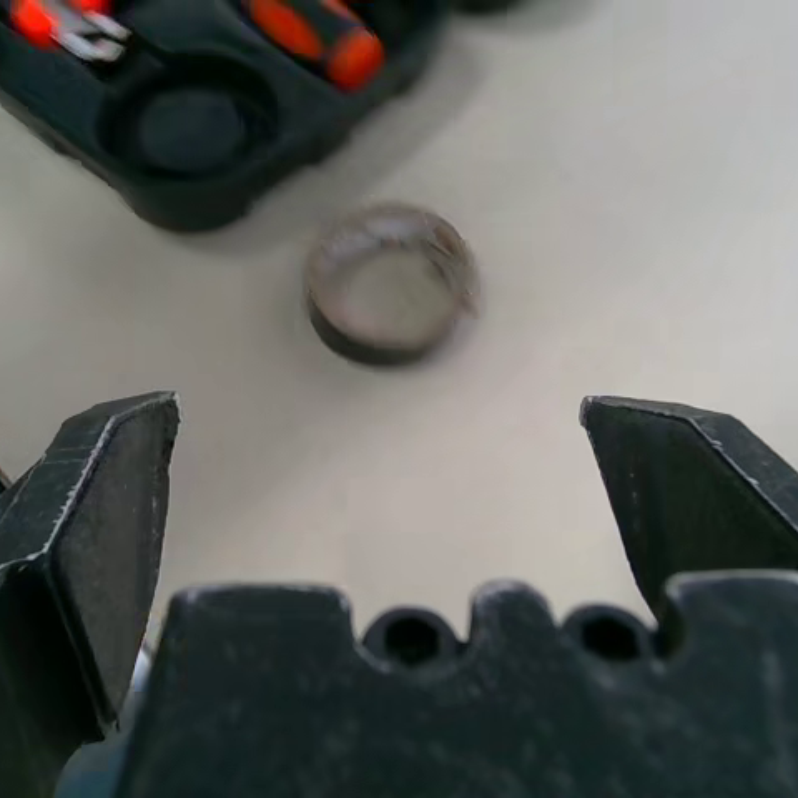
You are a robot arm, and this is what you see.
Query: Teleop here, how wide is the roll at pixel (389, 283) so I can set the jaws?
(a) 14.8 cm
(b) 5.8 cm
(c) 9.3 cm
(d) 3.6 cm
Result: b
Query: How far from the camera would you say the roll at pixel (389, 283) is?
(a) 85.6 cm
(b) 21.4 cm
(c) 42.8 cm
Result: b
